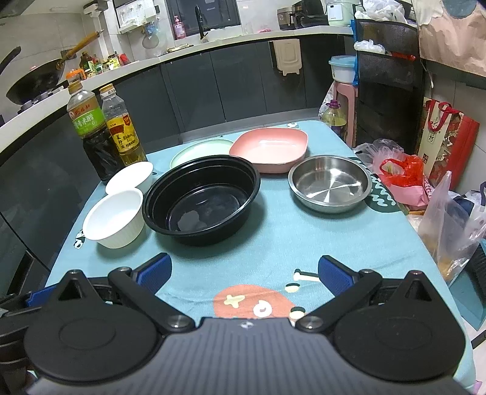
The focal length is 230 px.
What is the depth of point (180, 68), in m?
1.437
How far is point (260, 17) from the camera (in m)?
1.600
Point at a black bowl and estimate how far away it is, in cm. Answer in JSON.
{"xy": [201, 200], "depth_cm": 35.8}
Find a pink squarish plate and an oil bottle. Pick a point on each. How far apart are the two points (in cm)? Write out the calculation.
Pink squarish plate: at (274, 150), depth: about 43.8 cm
Oil bottle: at (118, 121), depth: about 39.5 cm
Offset across the image: about 32.5 cm
Depth offset = 43.8 - 39.5 = 4.3 cm
Total distance = sqrt(offset across the image^2 + depth offset^2) = sqrt(32.5^2 + 4.3^2) = 32.8 cm
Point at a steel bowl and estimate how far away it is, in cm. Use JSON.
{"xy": [333, 184], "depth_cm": 33.2}
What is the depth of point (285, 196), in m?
0.335
